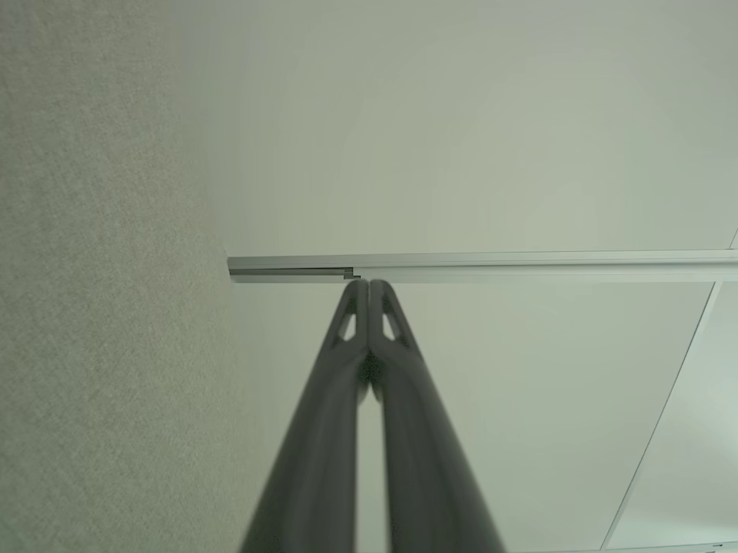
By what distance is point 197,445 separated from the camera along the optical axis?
1.075 feet

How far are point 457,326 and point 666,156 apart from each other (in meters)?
0.509

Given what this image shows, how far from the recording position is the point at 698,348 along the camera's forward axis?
85.7 centimetres

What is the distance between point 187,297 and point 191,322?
2.2 centimetres

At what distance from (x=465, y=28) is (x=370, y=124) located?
8.12 inches

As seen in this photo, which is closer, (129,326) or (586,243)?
(129,326)

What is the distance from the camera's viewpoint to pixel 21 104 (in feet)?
0.556

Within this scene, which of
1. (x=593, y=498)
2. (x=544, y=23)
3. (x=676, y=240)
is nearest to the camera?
(x=544, y=23)

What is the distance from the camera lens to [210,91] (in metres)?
0.611

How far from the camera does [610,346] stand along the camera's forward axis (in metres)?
0.856

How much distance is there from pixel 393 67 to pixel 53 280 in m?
0.564

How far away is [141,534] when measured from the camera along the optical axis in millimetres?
247

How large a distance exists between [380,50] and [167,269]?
488mm

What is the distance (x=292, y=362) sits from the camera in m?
0.888

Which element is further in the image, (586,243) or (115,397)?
(586,243)

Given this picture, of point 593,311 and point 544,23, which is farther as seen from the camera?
point 593,311

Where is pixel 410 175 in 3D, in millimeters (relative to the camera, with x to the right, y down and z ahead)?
(76, -184, 675)

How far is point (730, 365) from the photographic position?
34.60 inches

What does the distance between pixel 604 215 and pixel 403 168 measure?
399 mm

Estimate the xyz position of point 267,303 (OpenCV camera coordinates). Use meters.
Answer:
(-0.219, 0.058, 0.819)

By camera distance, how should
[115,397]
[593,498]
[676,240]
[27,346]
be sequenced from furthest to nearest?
[593,498], [676,240], [115,397], [27,346]

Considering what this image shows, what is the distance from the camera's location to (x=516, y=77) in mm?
593

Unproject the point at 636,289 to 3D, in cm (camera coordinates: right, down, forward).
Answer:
(57.5, 2.9, 78.7)
